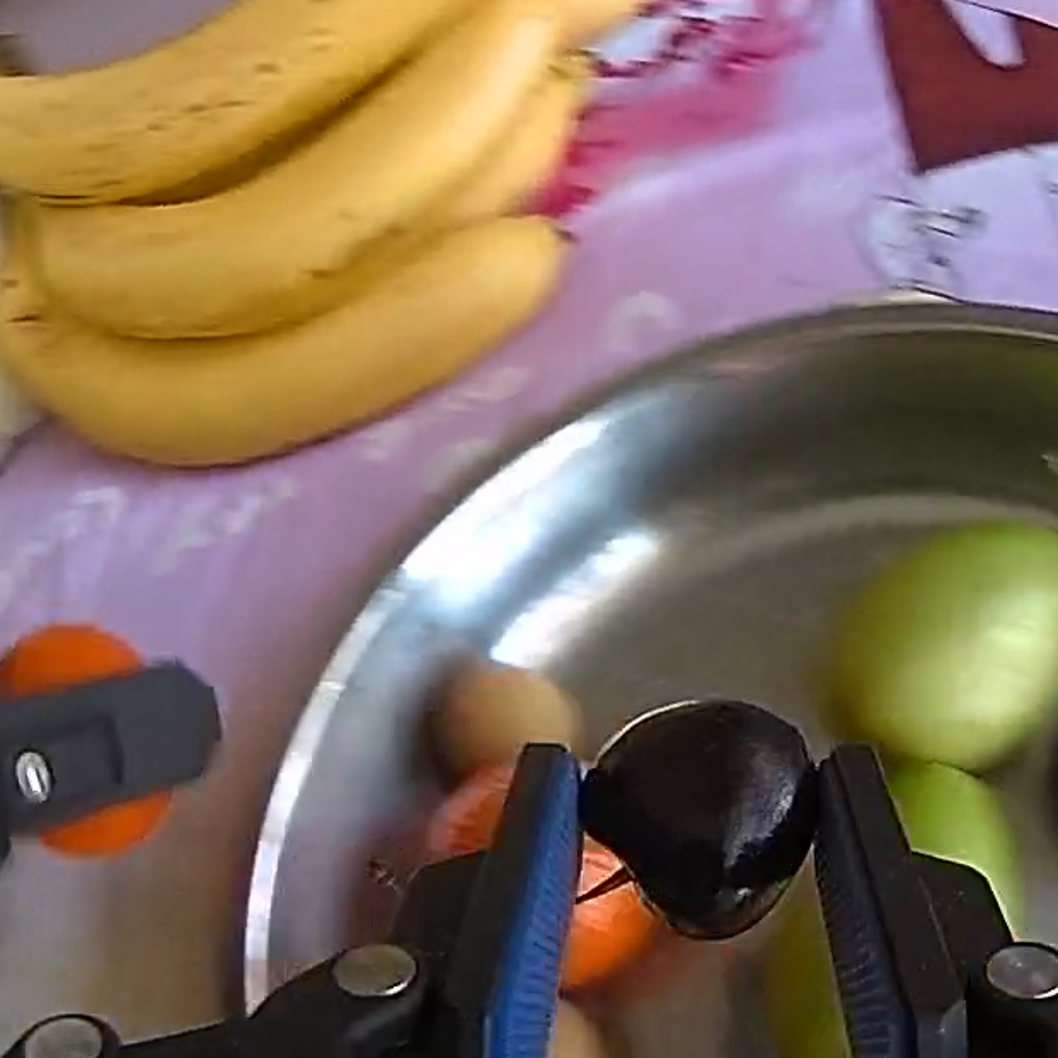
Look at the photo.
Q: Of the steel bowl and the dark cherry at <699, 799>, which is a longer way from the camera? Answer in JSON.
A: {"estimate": "steel bowl"}
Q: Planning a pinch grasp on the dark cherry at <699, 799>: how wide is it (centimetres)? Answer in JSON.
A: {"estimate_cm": 2.6}
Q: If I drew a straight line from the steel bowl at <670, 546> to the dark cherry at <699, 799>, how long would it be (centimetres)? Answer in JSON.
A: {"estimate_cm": 10.7}
